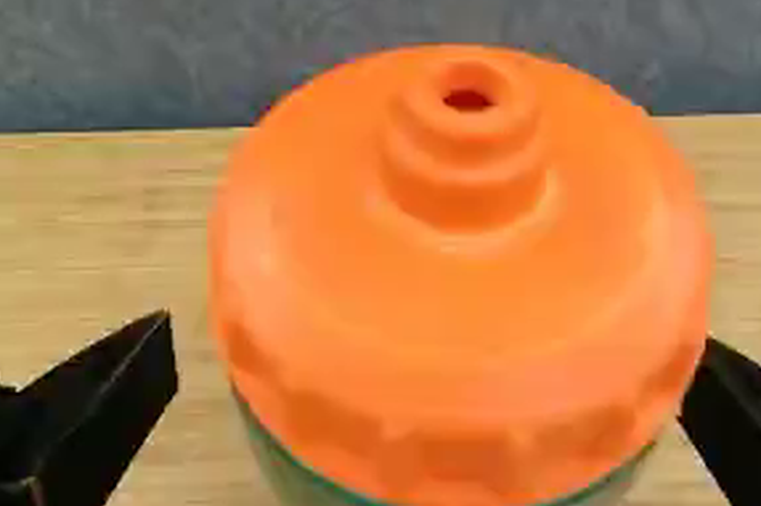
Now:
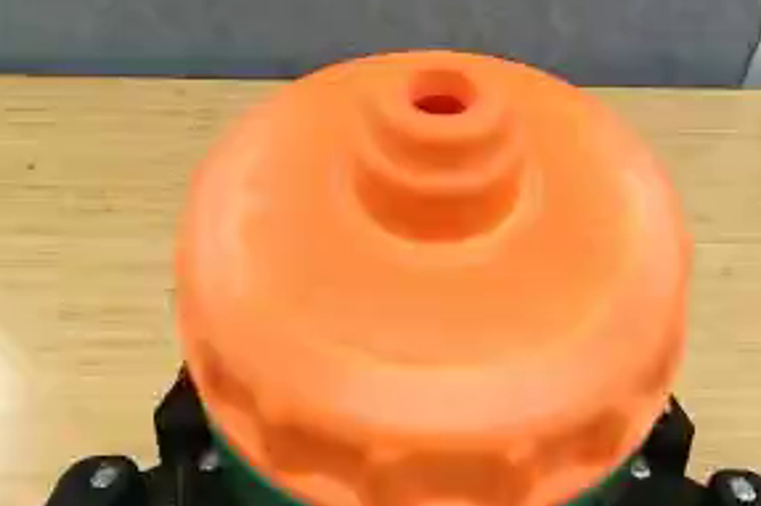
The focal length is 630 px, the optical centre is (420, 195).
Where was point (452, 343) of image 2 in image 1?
moved
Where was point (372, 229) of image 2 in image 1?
moved
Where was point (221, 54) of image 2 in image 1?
[174, 96]
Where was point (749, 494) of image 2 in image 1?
on the gripper
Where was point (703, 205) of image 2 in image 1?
out of view
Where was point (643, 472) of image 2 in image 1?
on the gripper
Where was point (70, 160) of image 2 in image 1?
out of view
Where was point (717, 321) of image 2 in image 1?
out of view
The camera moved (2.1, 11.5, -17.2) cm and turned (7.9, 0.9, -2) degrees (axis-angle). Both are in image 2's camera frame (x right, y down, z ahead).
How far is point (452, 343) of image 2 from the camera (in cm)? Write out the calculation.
Match in image 1: it moved, so can't triangulate
Depth: about 6.8 cm
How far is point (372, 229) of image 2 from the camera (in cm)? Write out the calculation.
Match in image 1: it moved, so can't triangulate
Depth: about 7.4 cm
